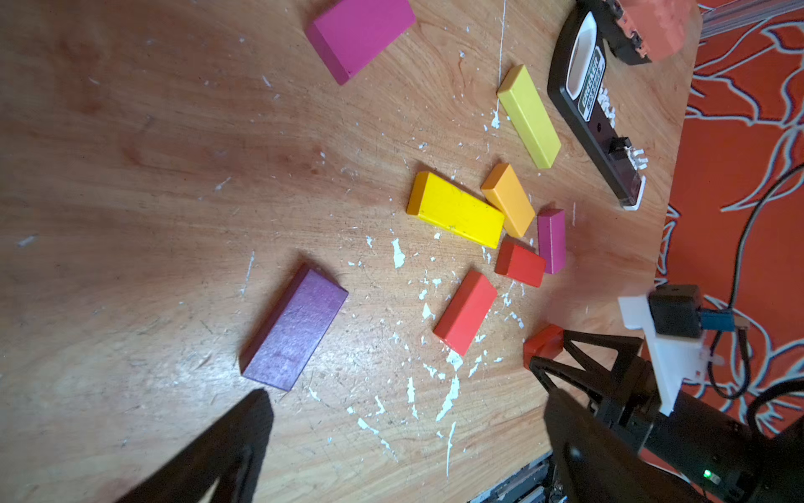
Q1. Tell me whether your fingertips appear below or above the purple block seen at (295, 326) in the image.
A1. below

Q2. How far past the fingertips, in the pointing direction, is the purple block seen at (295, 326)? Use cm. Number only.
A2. 5.3

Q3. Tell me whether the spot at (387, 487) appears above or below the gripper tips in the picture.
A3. below

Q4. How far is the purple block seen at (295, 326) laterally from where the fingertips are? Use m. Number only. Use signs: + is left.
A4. 0.059

